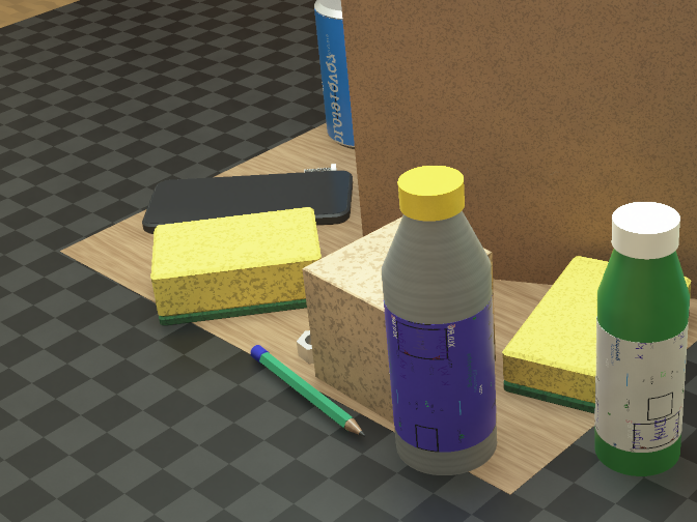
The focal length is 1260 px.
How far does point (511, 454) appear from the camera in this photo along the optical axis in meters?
0.638

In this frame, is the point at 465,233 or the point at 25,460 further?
the point at 25,460

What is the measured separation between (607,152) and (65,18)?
0.740 m

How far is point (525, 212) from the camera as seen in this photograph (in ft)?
2.469

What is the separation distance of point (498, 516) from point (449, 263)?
0.126 metres

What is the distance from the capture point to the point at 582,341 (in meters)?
0.671

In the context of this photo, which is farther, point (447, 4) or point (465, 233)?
point (447, 4)

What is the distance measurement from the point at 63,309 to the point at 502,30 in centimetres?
32.4

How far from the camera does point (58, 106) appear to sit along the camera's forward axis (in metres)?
1.087

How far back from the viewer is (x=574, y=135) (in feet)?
2.350

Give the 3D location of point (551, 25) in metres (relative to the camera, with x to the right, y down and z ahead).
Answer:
(0.111, -0.129, 0.687)

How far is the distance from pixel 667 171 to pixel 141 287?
336 mm

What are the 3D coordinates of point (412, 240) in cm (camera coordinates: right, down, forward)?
(2.9, -0.9, 57.6)

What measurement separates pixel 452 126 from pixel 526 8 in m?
0.086

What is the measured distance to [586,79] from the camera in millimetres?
697

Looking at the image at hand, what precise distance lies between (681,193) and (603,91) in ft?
0.247

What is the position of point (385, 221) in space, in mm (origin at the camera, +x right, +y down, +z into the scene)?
(23, -25, 788)

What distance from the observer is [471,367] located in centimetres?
59.9

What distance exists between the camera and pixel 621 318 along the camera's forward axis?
0.574 meters

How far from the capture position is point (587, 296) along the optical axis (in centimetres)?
70.8
